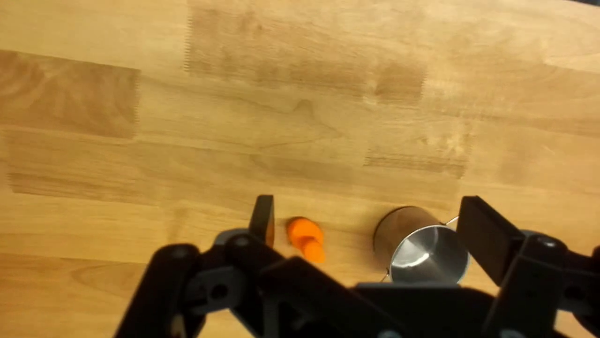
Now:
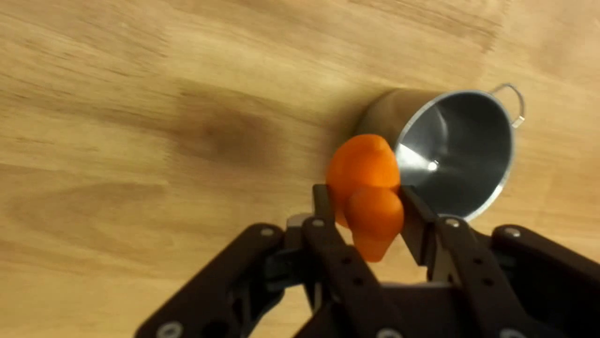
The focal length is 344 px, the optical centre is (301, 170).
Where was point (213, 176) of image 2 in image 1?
hidden
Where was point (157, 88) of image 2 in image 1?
hidden
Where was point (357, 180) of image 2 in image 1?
hidden
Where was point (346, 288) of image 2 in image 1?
on the gripper
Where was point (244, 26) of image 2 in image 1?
[305, 188]
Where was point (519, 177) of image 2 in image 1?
hidden
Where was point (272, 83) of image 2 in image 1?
[323, 214]
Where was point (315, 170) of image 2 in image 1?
[352, 257]
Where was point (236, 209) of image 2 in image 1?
hidden
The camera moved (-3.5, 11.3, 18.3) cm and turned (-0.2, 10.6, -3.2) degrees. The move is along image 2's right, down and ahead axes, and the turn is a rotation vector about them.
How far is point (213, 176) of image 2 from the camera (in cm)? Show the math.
In image 1: hidden, so can't triangulate
Estimated depth ≈ 25.1 cm
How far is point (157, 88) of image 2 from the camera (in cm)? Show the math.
In image 1: hidden, so can't triangulate
Estimated depth ≈ 22.4 cm
